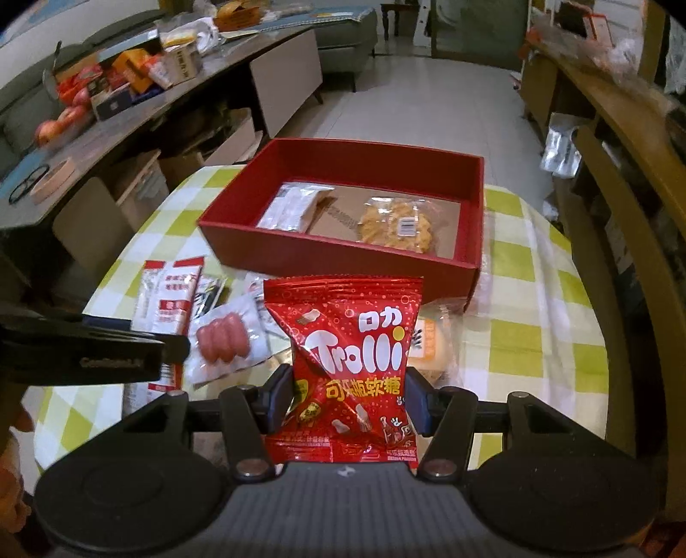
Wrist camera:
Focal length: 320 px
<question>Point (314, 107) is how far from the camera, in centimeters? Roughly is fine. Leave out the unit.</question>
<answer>124</answer>
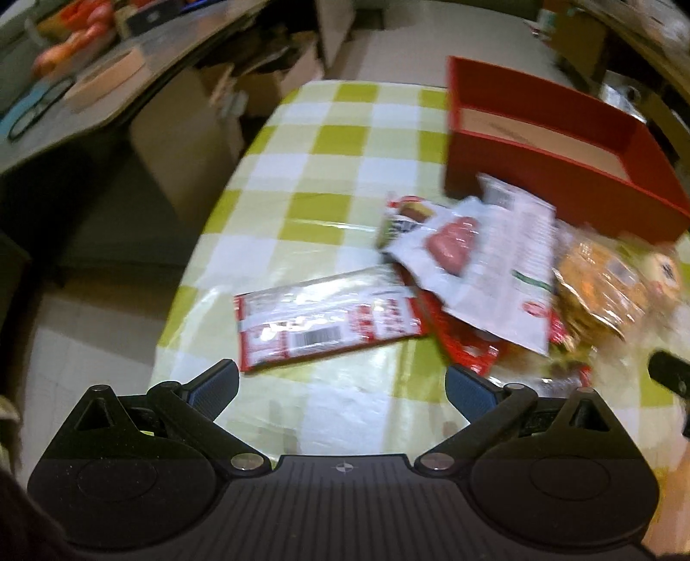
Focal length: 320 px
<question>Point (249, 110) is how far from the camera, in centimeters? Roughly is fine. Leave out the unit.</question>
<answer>54</answer>
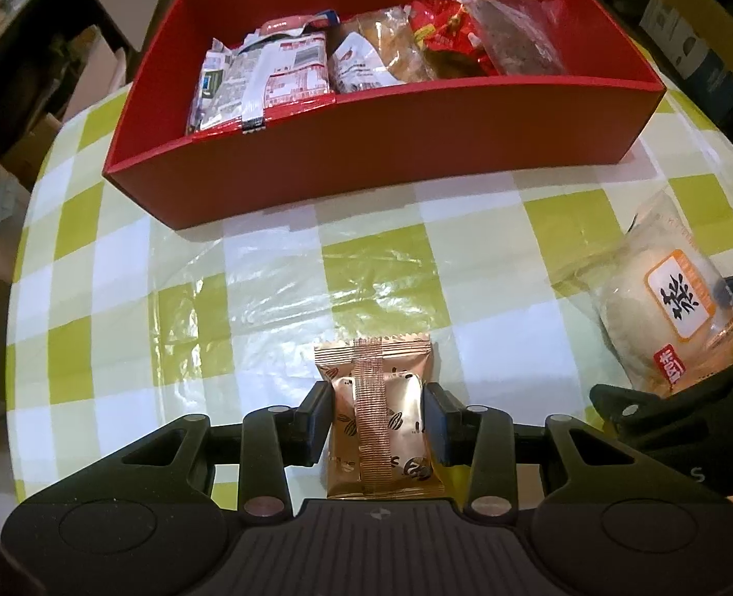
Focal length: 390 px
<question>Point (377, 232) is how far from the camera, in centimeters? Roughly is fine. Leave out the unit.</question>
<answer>20</answer>
